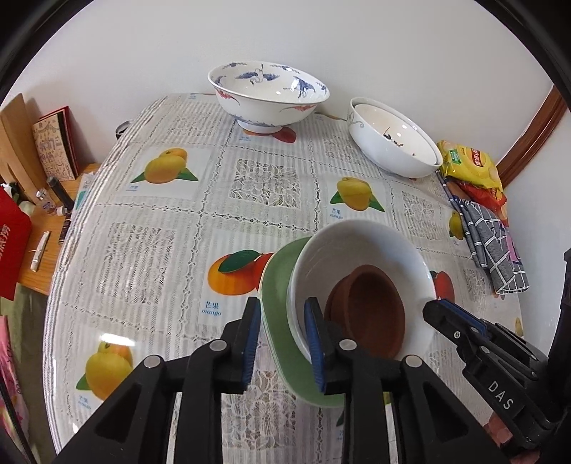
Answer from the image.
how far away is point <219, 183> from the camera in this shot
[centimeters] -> The z-distance from the camera to point <219, 183> is 23.9 cm.
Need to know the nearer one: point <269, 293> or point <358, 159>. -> Looking at point <269, 293> and point <358, 159>, the camera sits closer to point <269, 293>.
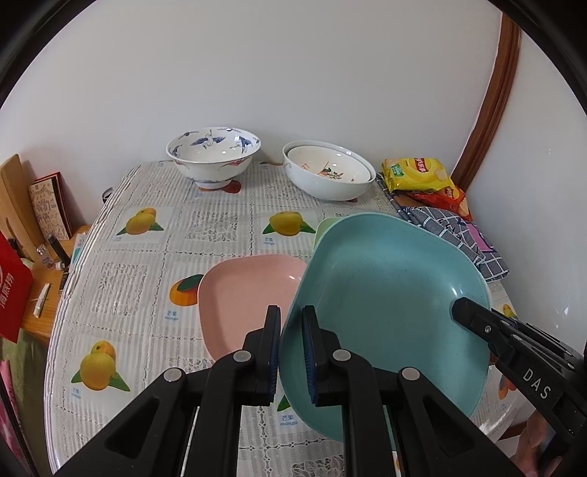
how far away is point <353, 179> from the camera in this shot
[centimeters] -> The z-distance from the camera to point <353, 179> is 47.4 cm.
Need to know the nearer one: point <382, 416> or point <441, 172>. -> Looking at point <382, 416> and point <441, 172>, the camera sits closer to point <382, 416>.
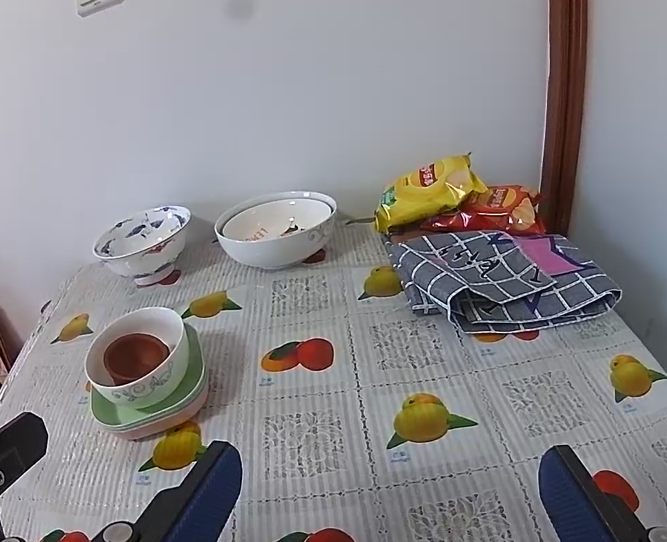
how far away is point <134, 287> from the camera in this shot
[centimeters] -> The z-distance from the camera to point <134, 287> is 66.8 cm.
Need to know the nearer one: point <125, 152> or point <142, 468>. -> Looking at point <125, 152> and point <142, 468>, the camera sits closer to point <142, 468>.
